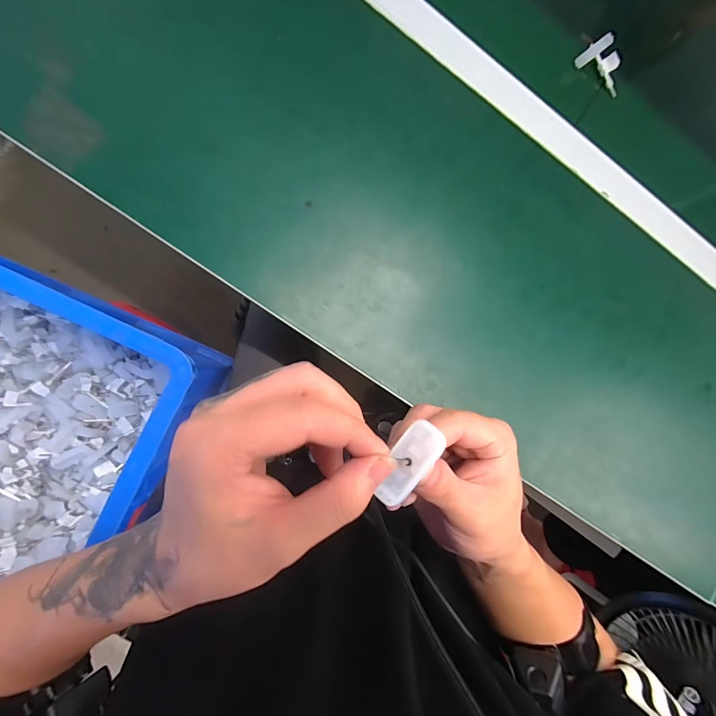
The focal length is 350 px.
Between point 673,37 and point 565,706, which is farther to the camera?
point 673,37

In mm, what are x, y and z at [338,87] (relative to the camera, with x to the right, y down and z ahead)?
(-18, -252, 322)

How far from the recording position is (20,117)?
0.935 ft

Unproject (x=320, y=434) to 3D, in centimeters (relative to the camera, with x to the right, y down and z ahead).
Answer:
(-1.5, 3.1, 14.0)

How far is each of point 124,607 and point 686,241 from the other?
1.888 feet

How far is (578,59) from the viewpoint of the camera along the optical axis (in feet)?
1.199

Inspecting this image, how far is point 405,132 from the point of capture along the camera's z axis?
338 mm

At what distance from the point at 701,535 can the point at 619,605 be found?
7.06 inches

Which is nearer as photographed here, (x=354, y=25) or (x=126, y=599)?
(x=126, y=599)

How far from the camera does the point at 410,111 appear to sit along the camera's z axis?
1.109ft

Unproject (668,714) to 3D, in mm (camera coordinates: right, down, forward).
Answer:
(224, 258, 251)

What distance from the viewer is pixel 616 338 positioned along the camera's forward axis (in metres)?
0.370

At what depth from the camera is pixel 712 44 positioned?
825 mm

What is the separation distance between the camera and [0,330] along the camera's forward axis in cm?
43.2

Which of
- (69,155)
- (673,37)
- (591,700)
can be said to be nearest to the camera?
(591,700)

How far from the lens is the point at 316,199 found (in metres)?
0.318

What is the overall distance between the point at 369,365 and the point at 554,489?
22.5 cm

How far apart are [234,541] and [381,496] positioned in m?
0.066

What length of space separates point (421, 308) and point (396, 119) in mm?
185

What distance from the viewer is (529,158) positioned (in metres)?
0.360

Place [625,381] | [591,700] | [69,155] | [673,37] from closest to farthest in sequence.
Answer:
1. [591,700]
2. [69,155]
3. [625,381]
4. [673,37]

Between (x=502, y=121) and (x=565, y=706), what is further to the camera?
(x=502, y=121)

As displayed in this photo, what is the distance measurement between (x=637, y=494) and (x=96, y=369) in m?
0.665
